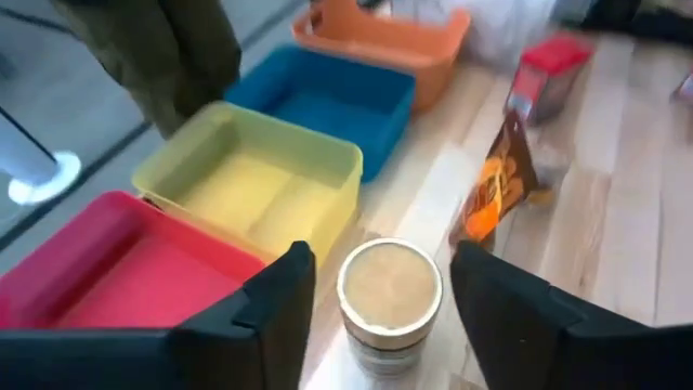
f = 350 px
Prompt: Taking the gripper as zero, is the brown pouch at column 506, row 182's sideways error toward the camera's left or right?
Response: right

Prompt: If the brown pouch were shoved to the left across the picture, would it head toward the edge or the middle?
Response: the middle

